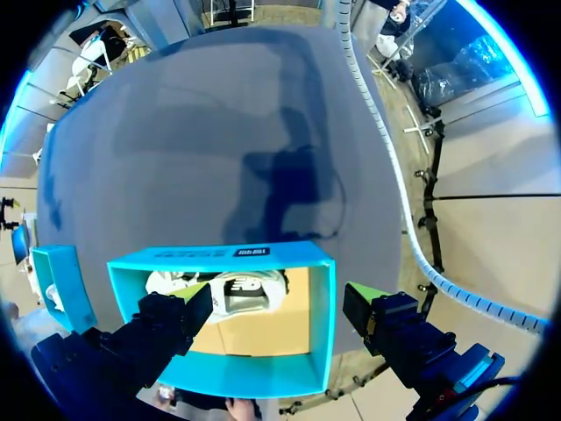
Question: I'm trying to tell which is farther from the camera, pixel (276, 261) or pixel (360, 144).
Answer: Pixel (360, 144)

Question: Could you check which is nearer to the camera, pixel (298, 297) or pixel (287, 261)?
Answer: Pixel (287, 261)

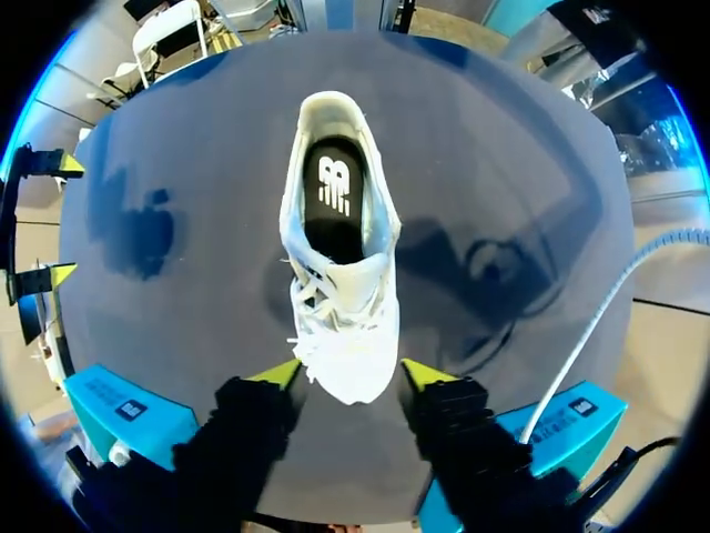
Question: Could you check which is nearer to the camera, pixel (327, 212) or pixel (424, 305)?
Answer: Pixel (327, 212)

